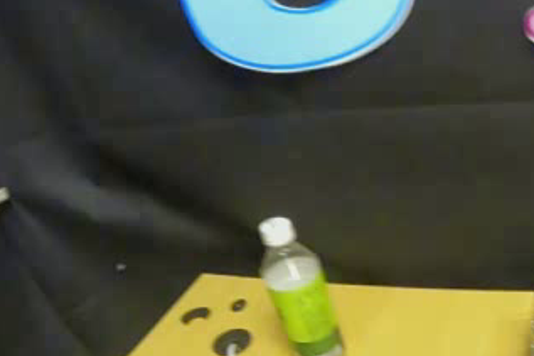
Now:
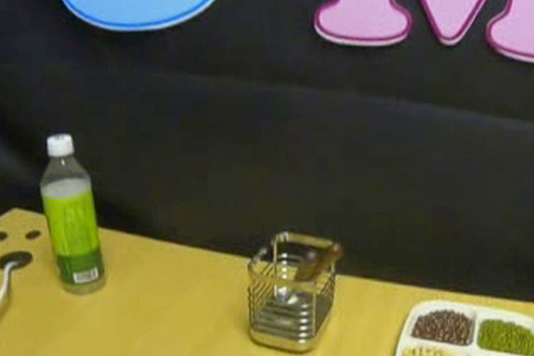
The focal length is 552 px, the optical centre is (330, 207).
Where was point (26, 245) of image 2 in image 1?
[237, 320]
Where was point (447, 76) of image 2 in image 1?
out of view
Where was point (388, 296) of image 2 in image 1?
out of view
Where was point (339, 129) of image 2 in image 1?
out of view
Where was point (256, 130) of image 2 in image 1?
[481, 156]
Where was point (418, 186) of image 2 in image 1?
out of view
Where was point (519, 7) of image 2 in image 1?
out of view
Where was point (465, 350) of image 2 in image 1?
out of view
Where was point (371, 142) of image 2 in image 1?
out of view
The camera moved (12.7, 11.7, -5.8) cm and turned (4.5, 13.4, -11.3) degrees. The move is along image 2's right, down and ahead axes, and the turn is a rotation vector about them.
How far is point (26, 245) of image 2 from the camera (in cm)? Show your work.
In image 1: (237, 320)
Lens distortion: too large to triangulate
Depth ≈ 72.7 cm
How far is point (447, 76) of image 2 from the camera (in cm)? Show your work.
In image 1: out of view, so can't triangulate
Depth ≈ 62.2 cm
